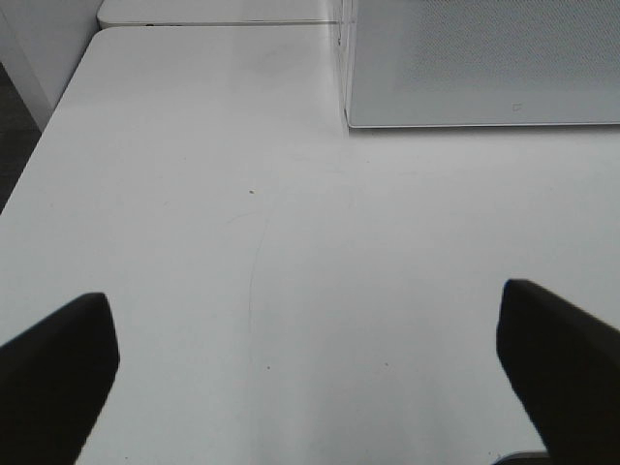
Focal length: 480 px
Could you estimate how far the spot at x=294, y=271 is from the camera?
The depth of the spot at x=294, y=271 is 421 millimetres.

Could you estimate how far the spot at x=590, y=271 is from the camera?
The depth of the spot at x=590, y=271 is 413 millimetres.

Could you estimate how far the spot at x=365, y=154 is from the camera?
The depth of the spot at x=365, y=154 is 514 millimetres.

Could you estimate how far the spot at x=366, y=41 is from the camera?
The depth of the spot at x=366, y=41 is 440 millimetres.

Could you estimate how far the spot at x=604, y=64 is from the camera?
The depth of the spot at x=604, y=64 is 461 millimetres.

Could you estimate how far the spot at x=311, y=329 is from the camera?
The depth of the spot at x=311, y=329 is 384 millimetres.

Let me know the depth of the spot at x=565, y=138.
The camera sees the spot at x=565, y=138 at a depth of 522 millimetres.

